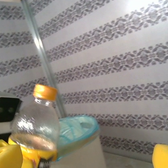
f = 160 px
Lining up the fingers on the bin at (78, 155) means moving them 0.023 m left and 0.306 m down.
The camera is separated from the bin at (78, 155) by 0.477 m.
